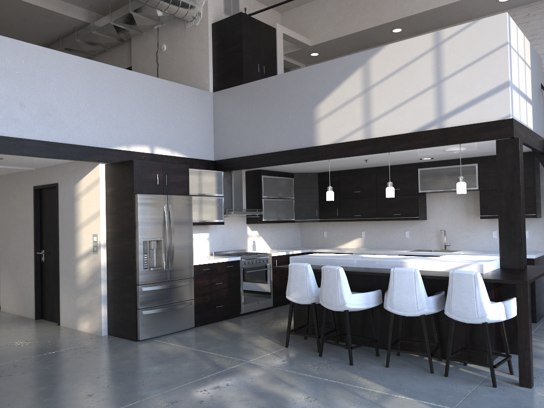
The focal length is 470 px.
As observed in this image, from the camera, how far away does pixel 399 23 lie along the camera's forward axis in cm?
773

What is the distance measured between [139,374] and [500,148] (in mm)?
4225

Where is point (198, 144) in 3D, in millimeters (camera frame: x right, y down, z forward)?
(-1141, -1040, 7308)

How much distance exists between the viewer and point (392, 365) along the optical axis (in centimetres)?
450

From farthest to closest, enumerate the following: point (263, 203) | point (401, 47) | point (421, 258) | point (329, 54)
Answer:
point (329, 54)
point (263, 203)
point (401, 47)
point (421, 258)

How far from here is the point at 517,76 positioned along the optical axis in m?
5.10

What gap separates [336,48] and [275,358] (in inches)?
243

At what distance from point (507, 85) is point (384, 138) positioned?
55.5 inches

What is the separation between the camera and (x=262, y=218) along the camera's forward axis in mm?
7903

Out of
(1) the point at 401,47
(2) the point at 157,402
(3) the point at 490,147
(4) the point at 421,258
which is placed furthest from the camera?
(3) the point at 490,147

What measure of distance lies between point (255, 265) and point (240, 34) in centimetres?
358

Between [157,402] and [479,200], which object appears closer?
[157,402]

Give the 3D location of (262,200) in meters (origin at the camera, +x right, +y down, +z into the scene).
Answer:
(-0.17, -0.18, 7.92)

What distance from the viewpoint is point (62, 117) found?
5638 millimetres

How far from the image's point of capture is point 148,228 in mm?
5732

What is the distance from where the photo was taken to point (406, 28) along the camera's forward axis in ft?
26.1

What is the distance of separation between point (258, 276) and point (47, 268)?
3172 millimetres

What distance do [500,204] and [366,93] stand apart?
2.07 m

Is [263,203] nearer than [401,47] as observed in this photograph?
No

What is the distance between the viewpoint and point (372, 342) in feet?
15.6

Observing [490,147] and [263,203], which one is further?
[263,203]

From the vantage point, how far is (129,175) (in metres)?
5.73

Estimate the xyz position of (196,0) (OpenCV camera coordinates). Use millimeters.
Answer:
(-1223, -3399, 7608)
